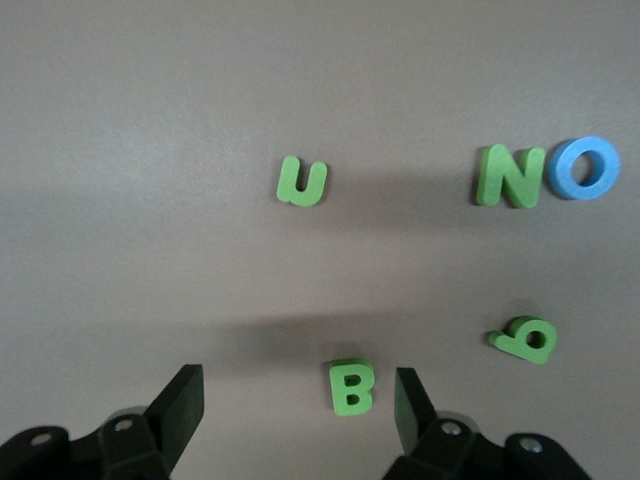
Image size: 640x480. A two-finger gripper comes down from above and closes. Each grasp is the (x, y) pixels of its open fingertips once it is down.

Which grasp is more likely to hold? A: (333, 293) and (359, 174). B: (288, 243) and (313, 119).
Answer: B

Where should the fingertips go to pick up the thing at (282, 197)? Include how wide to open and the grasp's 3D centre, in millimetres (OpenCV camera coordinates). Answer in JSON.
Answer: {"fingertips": [[259, 173], [344, 192]], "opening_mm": 46, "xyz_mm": [-11, -32, 206]}

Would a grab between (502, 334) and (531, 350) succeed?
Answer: No

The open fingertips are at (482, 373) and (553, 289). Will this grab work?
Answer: Yes

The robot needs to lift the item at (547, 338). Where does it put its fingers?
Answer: [[503, 368], [540, 296]]

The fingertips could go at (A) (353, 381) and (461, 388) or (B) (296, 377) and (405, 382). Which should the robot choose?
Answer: B

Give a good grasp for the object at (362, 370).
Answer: [[312, 384], [391, 381]]

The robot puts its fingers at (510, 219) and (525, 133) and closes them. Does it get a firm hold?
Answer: Yes

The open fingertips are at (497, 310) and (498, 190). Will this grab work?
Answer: No

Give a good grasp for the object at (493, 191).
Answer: [[491, 125], [519, 226]]

